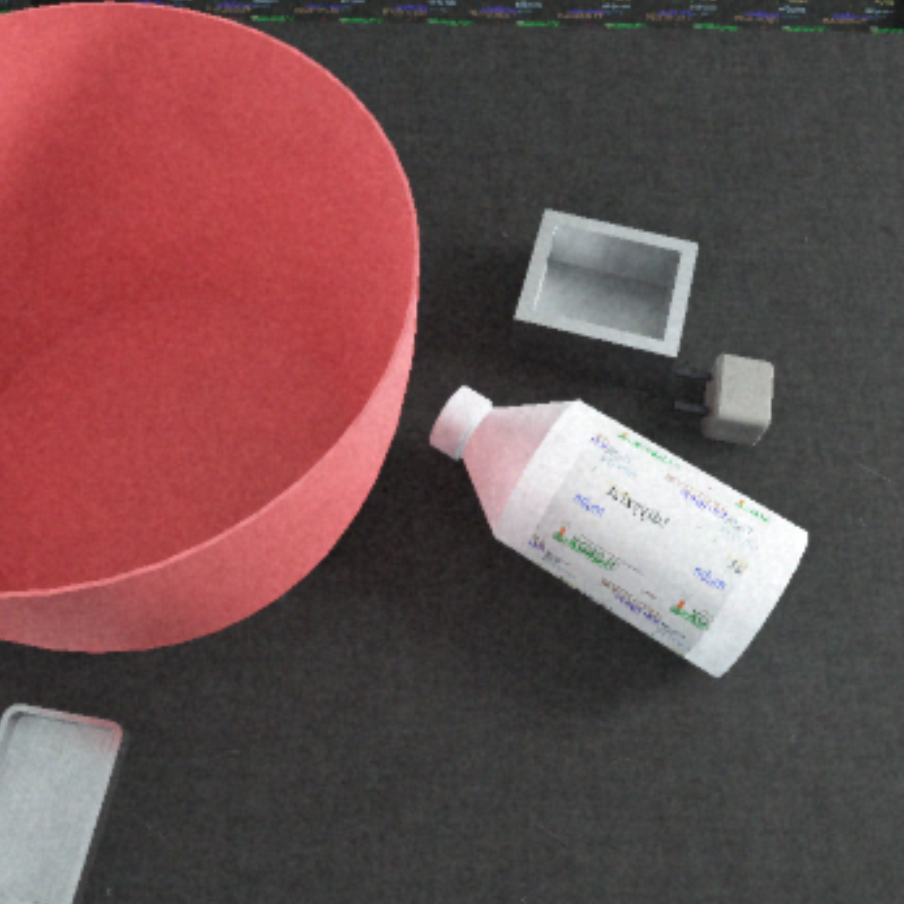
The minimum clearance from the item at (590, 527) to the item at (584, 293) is 1.5 inches.
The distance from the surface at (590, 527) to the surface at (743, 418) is 4.4 inches.
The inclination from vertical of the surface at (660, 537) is 68°.
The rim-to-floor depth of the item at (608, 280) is 1.1 inches.
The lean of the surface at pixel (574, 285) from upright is 90°.
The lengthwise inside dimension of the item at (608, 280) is 2.4 inches.
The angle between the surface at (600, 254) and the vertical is 0°.
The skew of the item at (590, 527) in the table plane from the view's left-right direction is 34°.
